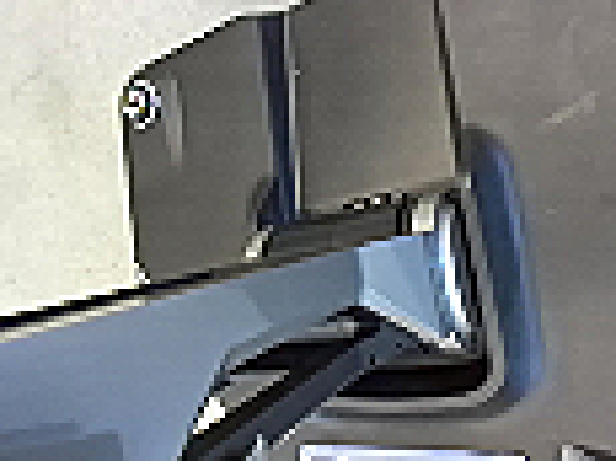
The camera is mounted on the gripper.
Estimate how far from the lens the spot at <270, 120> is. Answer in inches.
about 20.2 in
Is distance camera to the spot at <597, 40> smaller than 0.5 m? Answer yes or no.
yes
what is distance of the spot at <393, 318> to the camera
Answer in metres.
about 0.289 m
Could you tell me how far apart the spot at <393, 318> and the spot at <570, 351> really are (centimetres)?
about 15.7 cm
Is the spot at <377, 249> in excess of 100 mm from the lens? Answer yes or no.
yes
